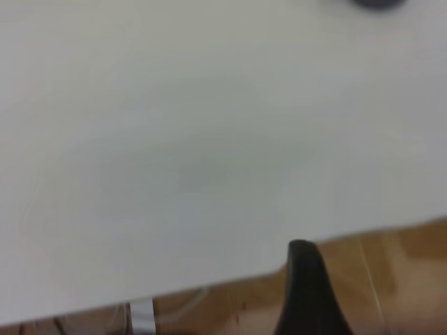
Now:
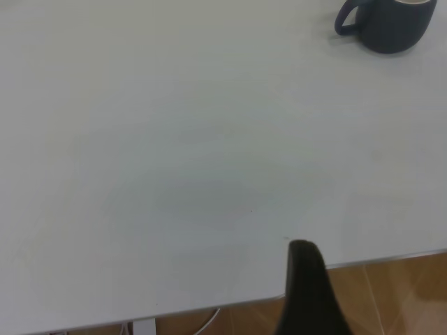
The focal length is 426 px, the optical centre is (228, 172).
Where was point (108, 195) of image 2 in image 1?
[98, 177]
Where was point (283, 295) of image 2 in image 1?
[278, 270]
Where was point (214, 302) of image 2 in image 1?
[209, 279]
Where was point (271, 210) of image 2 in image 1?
[263, 186]
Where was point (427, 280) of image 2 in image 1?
[416, 242]
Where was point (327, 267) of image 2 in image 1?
[320, 241]
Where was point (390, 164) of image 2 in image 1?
[381, 135]
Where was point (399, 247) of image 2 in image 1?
[391, 218]
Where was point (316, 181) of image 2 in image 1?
[307, 155]
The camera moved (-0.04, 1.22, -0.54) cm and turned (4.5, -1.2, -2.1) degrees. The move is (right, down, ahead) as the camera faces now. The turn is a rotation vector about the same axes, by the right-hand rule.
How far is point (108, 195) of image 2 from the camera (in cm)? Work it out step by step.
Same point in image 1: (98, 177)
Lens distortion: small
Corrected for the turn = (98, 177) rotated by (-4.5, 1.2, 2.1) degrees = (107, 206)
Disparity in y = 206 - 195 = 11 px
Pixels from centre = 206 - 172 = 34 px
Depth = (focal length * move down - pixels from centre * move ahead) / disparity = (426 * 1.22 - 34 * (-0.54)) / 11 = (519.72 - (-18.36)) / 11 = 538.08 / 11 = 48.9 cm
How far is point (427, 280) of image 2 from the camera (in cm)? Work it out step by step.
Same point in image 1: (416, 242)
Lens distortion: small
Corrected for the turn = (416, 242) rotated by (-4.5, 1.2, 2.1) degrees = (427, 285)
Disparity in y = 285 - 280 = 5 px, too small to triangulate
Depth ≈ 122.3 cm
